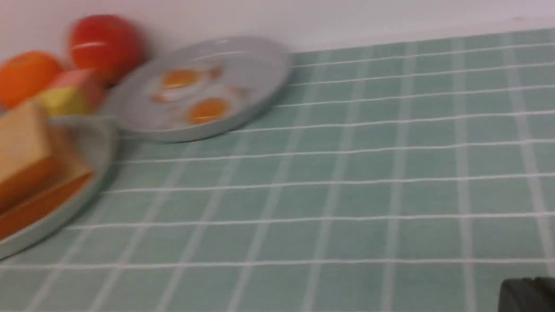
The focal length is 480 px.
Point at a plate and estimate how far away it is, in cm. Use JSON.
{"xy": [254, 59], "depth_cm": 55.9}
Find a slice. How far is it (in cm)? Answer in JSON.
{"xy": [27, 212], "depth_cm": 38.3}
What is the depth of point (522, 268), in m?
0.29
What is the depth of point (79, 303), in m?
0.33
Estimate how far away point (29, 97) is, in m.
0.52
